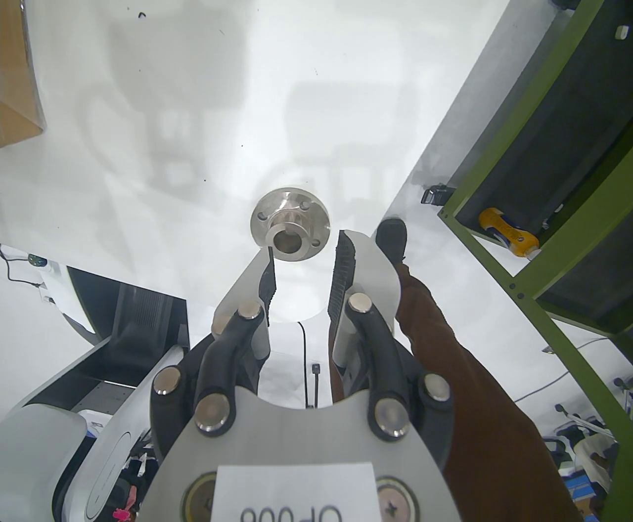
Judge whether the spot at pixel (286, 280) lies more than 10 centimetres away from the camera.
yes
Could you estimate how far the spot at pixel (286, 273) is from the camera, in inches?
8.0 inches
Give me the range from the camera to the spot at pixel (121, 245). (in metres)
0.196 metres
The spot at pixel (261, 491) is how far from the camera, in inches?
1.8 inches
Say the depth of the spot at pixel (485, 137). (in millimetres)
656 millimetres
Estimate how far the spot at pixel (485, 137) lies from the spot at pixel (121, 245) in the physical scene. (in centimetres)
89.5 centimetres
